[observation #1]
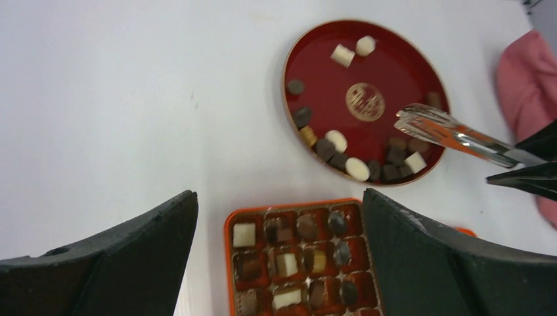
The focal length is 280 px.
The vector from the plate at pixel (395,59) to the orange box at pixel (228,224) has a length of 17 inches.
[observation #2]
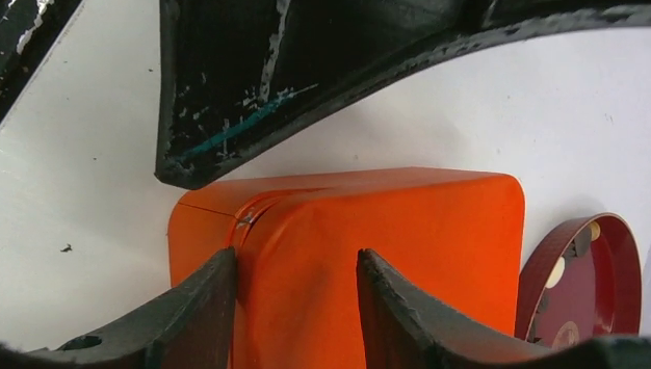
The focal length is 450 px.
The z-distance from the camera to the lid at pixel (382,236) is 7 inches.
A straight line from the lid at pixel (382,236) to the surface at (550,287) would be 12 inches long.
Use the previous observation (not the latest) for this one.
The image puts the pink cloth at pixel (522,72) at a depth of 21 inches.
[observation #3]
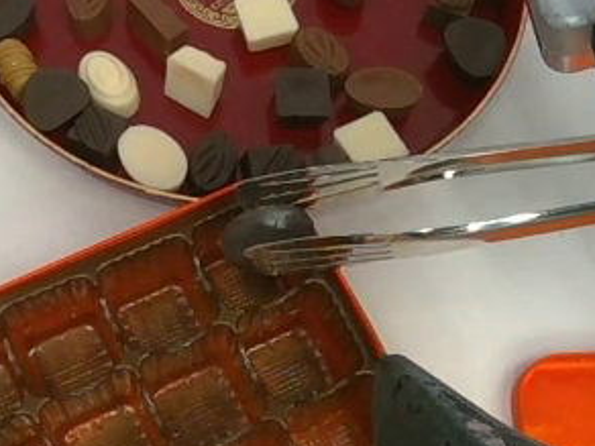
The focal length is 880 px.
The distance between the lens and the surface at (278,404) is 14 inches.
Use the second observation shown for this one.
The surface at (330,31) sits 4 inches from the camera.
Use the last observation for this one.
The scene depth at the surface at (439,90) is 18 inches.
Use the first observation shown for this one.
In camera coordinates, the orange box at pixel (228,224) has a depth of 13 inches.
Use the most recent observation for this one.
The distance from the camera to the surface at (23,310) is 14 inches.
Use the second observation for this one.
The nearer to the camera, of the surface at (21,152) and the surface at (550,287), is the surface at (21,152).
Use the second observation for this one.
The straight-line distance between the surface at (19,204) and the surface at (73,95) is 2 inches.
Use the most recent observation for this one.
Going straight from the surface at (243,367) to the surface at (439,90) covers 7 inches.
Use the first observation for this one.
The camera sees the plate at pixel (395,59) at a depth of 21 inches.
